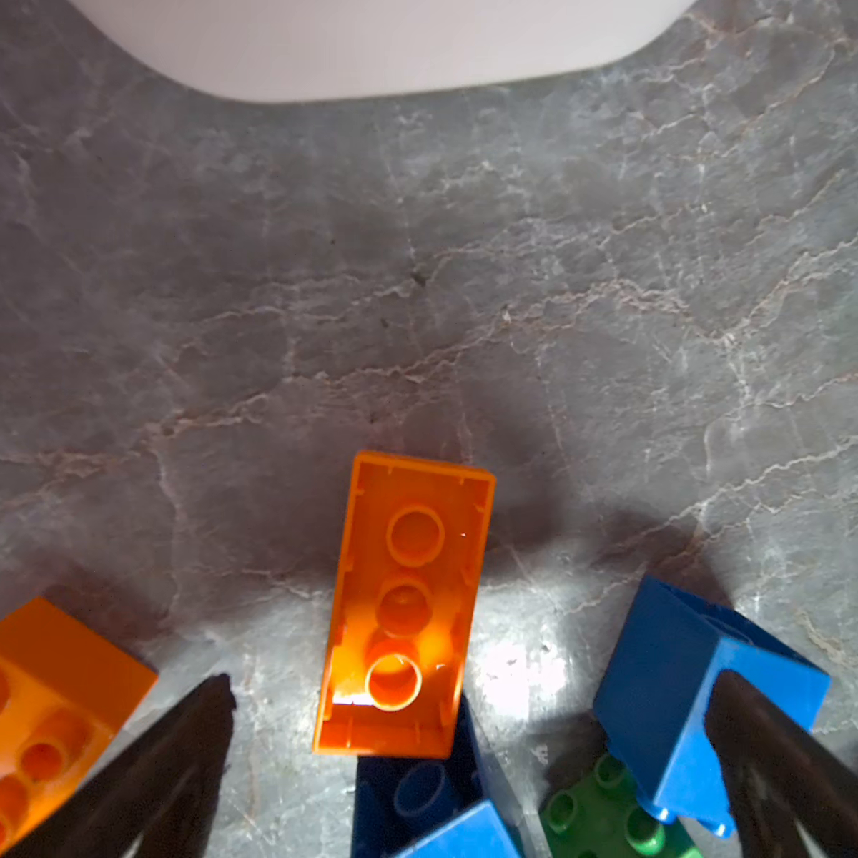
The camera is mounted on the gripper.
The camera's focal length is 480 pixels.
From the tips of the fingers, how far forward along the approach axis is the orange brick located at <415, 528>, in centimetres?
2.8 cm.
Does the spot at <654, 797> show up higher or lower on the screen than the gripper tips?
Lower.
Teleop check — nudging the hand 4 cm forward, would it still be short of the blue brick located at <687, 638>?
No.
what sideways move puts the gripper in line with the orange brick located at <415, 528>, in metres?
0.011 m left.
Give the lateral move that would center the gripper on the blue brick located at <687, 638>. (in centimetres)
5.2 cm right.
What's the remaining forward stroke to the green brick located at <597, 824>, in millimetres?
7 mm.
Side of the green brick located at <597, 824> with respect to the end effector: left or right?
Right.
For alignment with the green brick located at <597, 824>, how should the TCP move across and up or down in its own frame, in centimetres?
3.4 cm right, 5.4 cm down.
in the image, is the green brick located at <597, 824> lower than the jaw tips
Yes.
